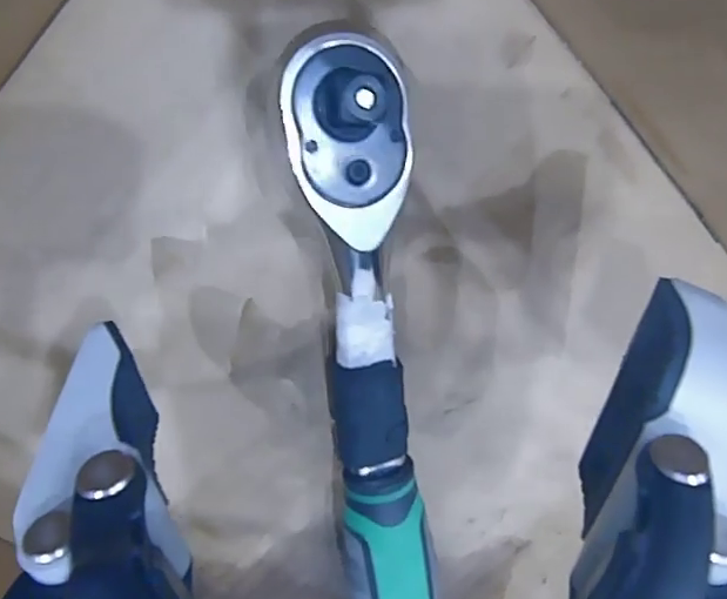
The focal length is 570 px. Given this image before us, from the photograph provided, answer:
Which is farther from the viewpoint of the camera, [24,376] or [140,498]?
[24,376]

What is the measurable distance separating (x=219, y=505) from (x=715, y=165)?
188 millimetres

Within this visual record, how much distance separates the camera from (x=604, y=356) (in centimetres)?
18.7

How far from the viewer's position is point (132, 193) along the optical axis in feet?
0.540

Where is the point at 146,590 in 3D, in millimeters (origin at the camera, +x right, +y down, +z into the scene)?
(-27, 36, 73)

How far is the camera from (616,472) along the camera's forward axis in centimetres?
8.3

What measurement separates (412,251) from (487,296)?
0.094 feet

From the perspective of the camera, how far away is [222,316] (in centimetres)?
17.9

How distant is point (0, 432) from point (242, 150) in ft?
0.372

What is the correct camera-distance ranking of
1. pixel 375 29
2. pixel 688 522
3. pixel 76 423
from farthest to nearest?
1. pixel 375 29
2. pixel 76 423
3. pixel 688 522

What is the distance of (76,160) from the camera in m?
0.161

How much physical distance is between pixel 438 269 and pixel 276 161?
5.8 cm

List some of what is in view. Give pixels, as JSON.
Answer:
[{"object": "ratchet", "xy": [345, 134]}]

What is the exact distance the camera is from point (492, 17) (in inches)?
5.82

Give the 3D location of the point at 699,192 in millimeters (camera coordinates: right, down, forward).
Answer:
(100, -30, 160)

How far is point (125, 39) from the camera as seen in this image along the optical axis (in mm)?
150

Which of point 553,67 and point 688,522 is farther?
point 553,67

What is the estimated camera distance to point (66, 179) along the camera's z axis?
0.163m
